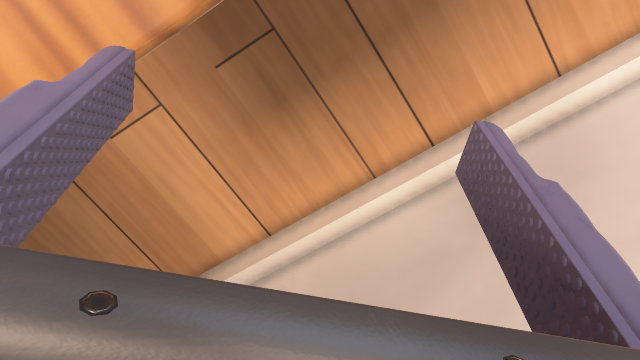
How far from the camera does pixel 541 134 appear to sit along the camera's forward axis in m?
1.02

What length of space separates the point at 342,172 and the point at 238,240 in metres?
0.30

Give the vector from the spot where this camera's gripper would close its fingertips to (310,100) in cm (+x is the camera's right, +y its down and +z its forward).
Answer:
(-1.3, -13.5, 87.7)

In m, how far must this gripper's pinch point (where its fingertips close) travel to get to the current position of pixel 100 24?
0.14

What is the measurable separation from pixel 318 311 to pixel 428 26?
3.302 feet

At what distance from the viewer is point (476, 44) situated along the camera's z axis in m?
1.03

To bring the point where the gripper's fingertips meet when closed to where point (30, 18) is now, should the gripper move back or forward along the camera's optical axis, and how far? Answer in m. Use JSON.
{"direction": "forward", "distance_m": 0.066}

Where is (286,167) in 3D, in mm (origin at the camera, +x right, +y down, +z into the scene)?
(-72, -27, 1156)

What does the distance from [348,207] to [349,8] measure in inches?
15.82

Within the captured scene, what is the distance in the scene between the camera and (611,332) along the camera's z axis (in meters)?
0.11

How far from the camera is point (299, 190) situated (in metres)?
1.18

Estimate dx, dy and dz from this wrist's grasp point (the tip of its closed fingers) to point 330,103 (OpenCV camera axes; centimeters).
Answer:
(2.7, -13.0, 88.0)

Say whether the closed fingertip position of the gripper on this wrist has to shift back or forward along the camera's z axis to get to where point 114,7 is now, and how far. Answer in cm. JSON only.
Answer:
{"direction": "forward", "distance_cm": 6.4}

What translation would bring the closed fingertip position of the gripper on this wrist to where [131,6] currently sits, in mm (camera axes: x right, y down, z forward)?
(-89, -62, 64)

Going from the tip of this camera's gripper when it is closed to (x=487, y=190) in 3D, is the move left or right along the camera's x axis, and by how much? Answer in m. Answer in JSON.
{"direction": "right", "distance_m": 0.063}

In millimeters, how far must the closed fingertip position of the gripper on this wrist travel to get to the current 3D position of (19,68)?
176

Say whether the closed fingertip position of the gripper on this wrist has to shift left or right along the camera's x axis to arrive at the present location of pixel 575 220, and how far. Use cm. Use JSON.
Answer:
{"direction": "right", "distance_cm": 7.6}

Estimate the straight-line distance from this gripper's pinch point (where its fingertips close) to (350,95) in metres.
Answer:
0.89

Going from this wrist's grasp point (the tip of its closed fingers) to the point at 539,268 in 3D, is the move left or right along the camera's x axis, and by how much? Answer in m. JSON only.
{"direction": "right", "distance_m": 0.064}

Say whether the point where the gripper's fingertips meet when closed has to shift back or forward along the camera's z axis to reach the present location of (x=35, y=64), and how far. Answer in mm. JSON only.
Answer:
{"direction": "forward", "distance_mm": 78}
